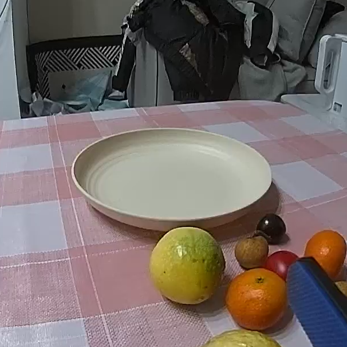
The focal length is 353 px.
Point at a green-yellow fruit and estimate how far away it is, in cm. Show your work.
Location: (187, 266)
Endpoints: (149, 266), (225, 266)
Span in pixels = 225 − 149 = 76 px
Physical span ≈ 4.7 cm
Depth = focal length × physical span ÷ span in pixels = 353 × 4.7 ÷ 76 = 21.8 cm
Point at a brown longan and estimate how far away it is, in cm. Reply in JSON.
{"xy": [251, 251], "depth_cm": 23.6}
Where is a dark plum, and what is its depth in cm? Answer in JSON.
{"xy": [270, 225], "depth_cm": 26.4}
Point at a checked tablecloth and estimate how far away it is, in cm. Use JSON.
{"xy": [13, 197], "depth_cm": 33.9}
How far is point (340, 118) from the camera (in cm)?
82.0
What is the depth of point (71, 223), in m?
0.301
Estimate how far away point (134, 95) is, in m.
1.545
